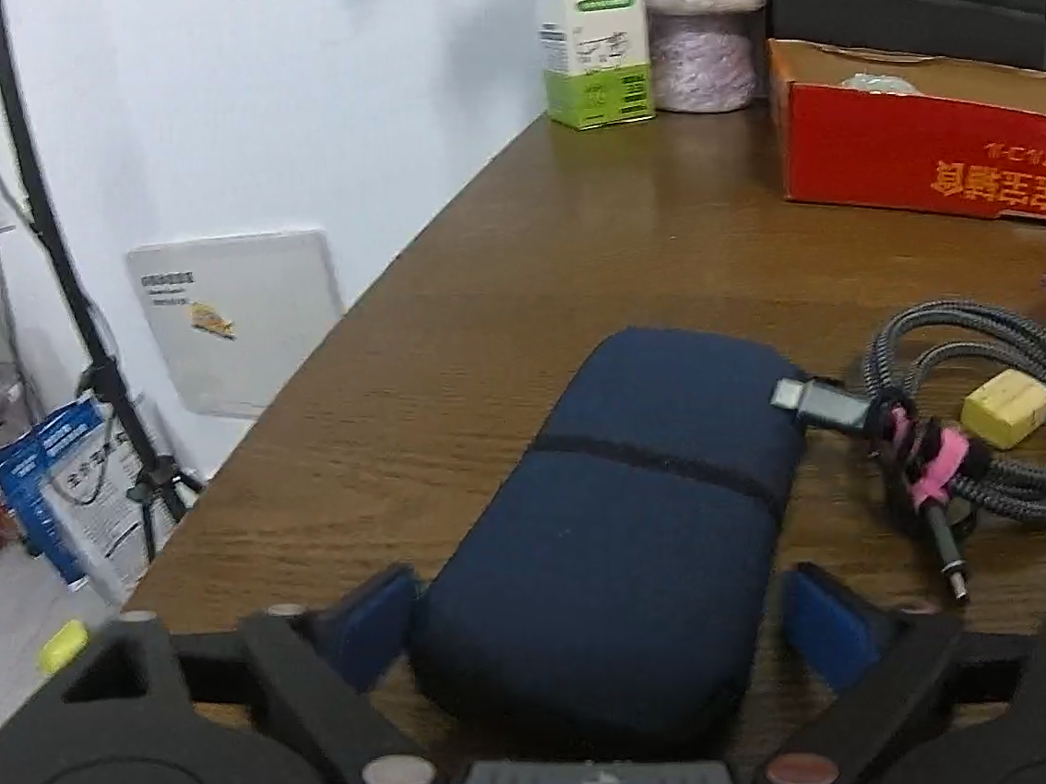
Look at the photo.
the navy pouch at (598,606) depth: 5.2 in
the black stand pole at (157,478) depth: 24.8 in
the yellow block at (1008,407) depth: 7.8 in
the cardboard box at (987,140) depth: 12.7 in
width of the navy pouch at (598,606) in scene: 2.6 in
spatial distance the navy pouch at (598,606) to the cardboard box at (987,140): 13.6 in
